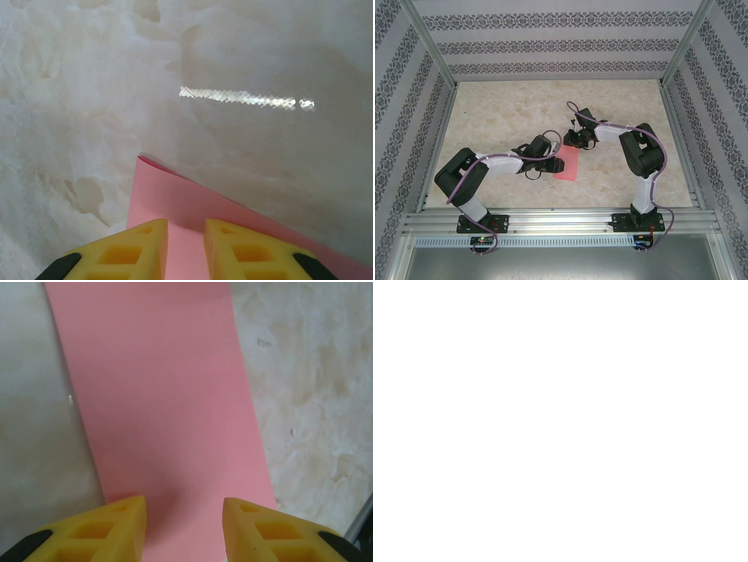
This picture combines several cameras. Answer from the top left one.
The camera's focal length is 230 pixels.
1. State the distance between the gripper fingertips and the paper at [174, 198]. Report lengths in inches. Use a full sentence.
The distance from the fingertips to the paper at [174, 198] is 0.5 in.
